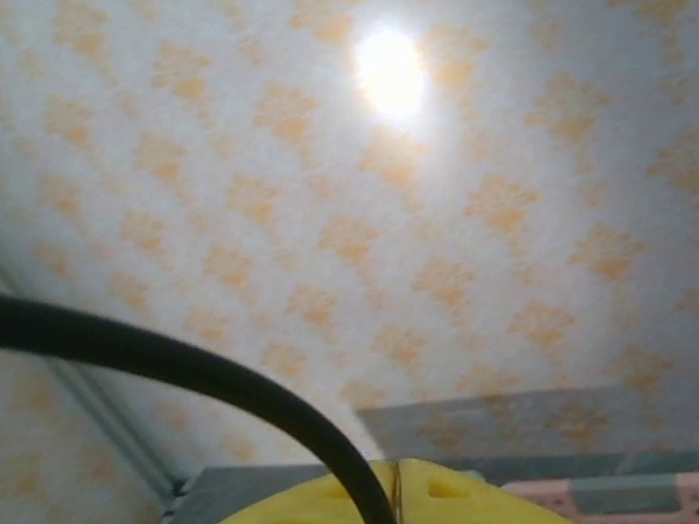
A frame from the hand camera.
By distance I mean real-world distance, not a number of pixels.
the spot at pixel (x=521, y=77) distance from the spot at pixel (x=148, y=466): 70.1cm
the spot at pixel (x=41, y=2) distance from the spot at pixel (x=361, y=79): 27.9cm
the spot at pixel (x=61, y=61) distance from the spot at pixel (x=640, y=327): 54.7cm
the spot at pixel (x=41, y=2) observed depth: 52.3cm
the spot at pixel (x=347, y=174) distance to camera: 51.6cm
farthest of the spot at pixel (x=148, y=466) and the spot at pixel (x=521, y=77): The spot at pixel (x=148, y=466)
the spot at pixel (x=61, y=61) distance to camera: 55.1cm
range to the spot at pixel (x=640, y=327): 49.7cm
